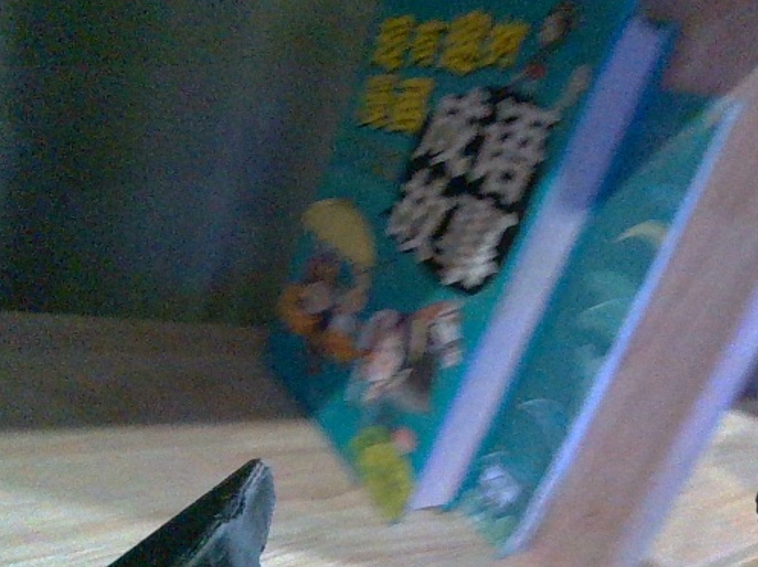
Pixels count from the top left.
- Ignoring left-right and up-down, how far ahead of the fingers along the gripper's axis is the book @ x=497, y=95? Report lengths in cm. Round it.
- ~21 cm
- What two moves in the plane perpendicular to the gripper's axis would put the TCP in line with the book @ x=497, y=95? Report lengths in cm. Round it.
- right 1 cm and up 4 cm
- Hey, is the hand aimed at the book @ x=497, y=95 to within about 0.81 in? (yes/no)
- no
